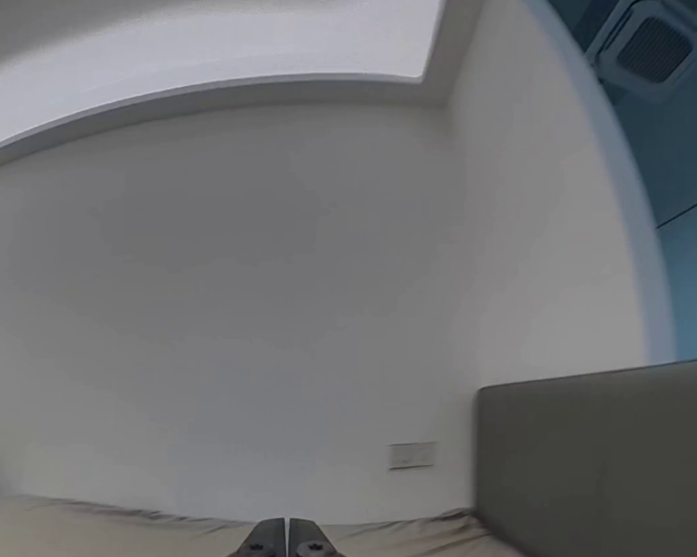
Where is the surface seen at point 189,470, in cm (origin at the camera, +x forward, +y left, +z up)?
(119.5, 59.8, -71.6)

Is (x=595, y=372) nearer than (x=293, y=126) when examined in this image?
Yes

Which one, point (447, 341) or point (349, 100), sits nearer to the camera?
point (447, 341)

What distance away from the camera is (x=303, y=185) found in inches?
63.78

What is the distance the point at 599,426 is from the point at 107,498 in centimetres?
168.8

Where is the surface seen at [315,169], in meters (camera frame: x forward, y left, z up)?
(1.652, 0.137, 0.492)

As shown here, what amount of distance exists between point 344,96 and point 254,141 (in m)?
0.492

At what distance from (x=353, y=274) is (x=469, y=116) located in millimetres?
882

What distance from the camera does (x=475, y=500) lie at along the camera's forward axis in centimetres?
118.1

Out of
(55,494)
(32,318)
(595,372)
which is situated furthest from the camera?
(32,318)

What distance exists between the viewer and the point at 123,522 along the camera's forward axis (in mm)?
984

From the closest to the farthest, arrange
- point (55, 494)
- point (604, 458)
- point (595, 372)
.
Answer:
point (604, 458)
point (595, 372)
point (55, 494)

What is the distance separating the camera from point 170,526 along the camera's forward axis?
3.351 ft

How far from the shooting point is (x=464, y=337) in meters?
1.454

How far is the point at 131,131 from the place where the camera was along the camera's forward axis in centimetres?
169.2

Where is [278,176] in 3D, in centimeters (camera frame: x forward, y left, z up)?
(162.9, 29.6, 46.3)

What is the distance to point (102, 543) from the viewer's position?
2.527ft

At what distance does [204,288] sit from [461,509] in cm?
135.5

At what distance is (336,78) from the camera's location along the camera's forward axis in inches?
65.72

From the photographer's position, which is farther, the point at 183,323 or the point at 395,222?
the point at 395,222

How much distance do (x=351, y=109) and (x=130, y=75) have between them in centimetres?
117.9

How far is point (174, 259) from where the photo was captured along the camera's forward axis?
4.816 feet

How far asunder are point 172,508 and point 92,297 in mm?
973
